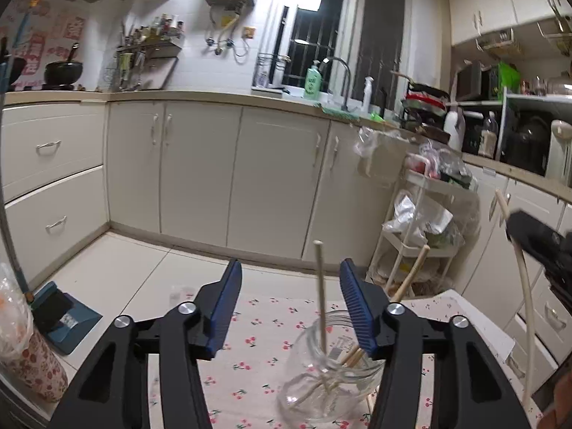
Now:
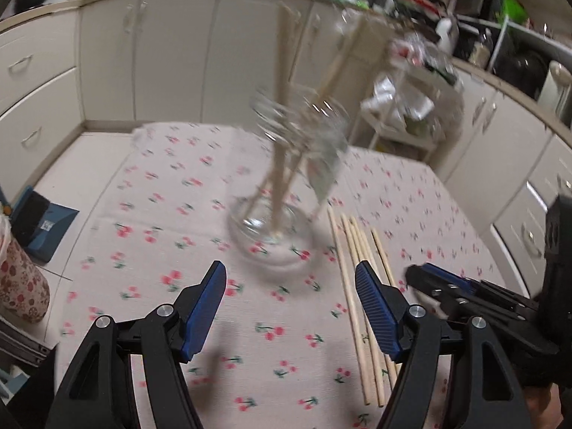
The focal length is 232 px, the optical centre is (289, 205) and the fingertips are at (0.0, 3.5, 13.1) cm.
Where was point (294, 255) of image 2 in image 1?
[335, 426]
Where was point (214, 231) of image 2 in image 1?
[268, 414]
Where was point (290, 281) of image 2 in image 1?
out of view
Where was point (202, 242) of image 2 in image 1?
[258, 423]
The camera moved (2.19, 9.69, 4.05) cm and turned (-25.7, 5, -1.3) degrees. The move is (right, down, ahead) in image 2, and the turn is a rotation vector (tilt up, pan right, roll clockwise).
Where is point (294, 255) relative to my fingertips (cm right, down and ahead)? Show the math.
Match in image 1: (335, 426)
Lens distortion: too large to triangulate
Depth ≈ 19.8 cm
Right of the camera ≈ 0.5 cm
Down from the camera ≈ 4.4 cm
From the fingertips = (right, down, depth) - fingertips = (0.5, 4.4, 19.8) - (0.0, 3.5, 13.1) = (0.5, 0.9, 6.7) cm
Between the fingers? no
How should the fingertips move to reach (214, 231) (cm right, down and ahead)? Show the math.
Match in image 1: (268, 414)
Lens distortion: too large to triangulate
Depth ≈ 19.2 cm
Right of the camera ≈ -6.4 cm
Down from the camera ≈ 2.3 cm
From the fingertips = (right, down, depth) - fingertips = (-6.4, 2.3, 19.2) - (0.0, 3.5, 13.1) = (-6.4, -1.2, 6.1) cm
Between the fingers? no
